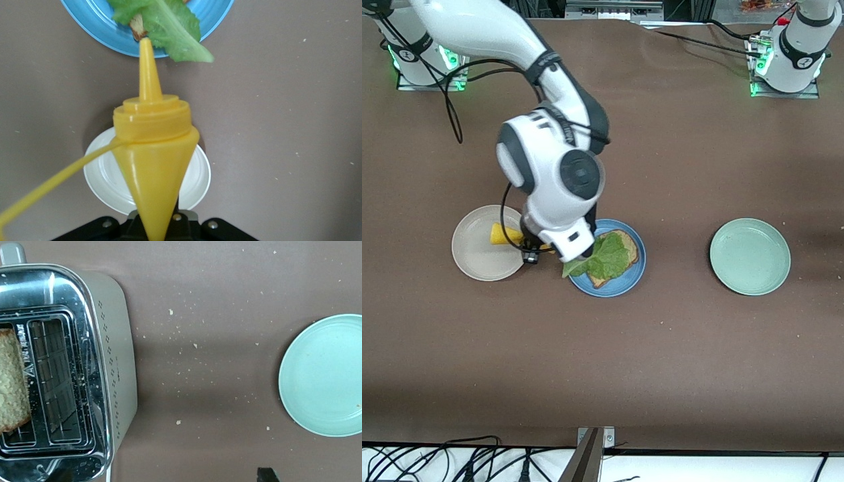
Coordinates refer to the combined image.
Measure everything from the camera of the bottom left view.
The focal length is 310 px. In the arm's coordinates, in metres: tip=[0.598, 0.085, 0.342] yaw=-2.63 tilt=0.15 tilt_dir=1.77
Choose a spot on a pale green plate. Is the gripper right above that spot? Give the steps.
Pale green plate: at (343, 376)
Spot straight below the gripper: (188, 345)
Offset right in the image ≈ 0.249 m
Offset up in the image ≈ -0.055 m
Image right, in the arm's axes = (cos(yaw), sin(yaw)) = (cos(-2.63), sin(-2.63)) = (-0.872, -0.490)
Image up, in the arm's axes = (-sin(yaw), cos(yaw)) = (0.490, -0.872)
Move = offset right × image right + offset up × image up = 0.249 × (-0.872, -0.490) + (-0.055) × (0.490, -0.872) = (-0.244, -0.074) m
Goal = tip + move = (0.598, 0.085) + (-0.244, -0.074) = (0.354, 0.011) m
Distance to move = √((-0.244)² + (-0.074)²) = 0.255 m
Lined up (within 0.02 m)? 0.255 ≥ 0.02, so no
